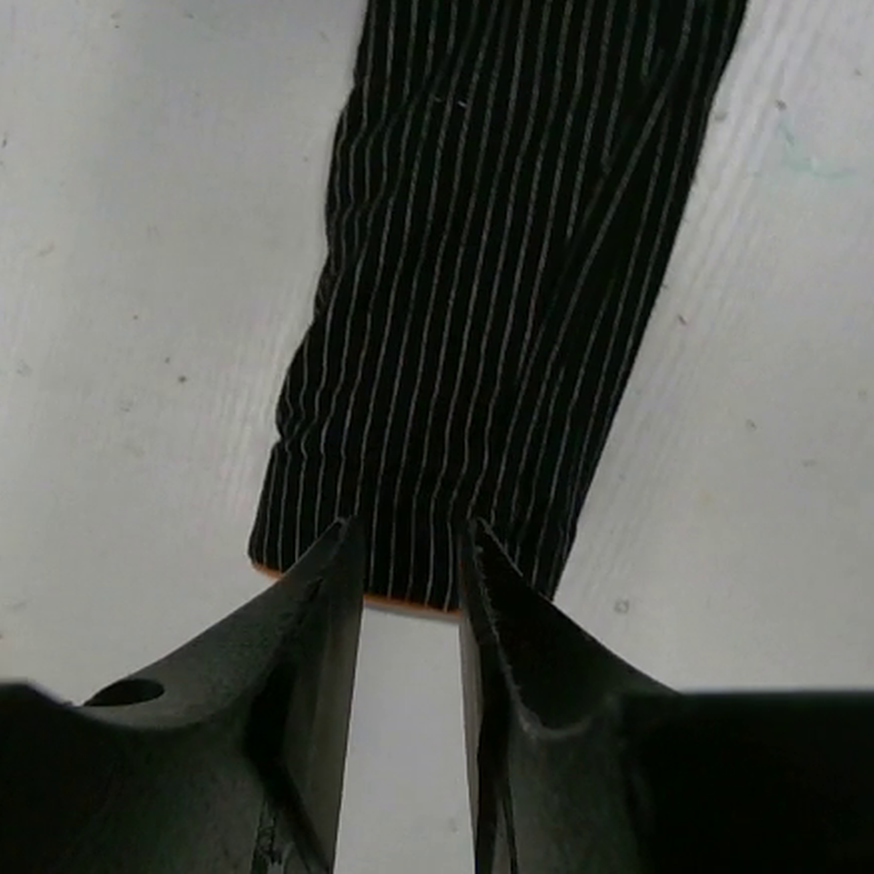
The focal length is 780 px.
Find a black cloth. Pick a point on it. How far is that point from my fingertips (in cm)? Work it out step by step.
Where the fingertips would meet: at (412, 530), depth ~ 14.8 cm
Black cloth: at (543, 54), depth ~ 19.3 cm
Forward = object depth - fingertip depth = 19.3 - 14.8 = 4.5 cm
Right of the fingertips ~ 3.0 cm
Down from the fingertips ~ -11.1 cm
Total distance = sqrt(forward**2 + right**2 + down**2) = sqrt(4.5**2 + 3.0**2 + (-11.1)**2) = 12.3 cm
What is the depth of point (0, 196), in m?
0.20
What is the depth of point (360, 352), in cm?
20.9
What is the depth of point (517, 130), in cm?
19.6
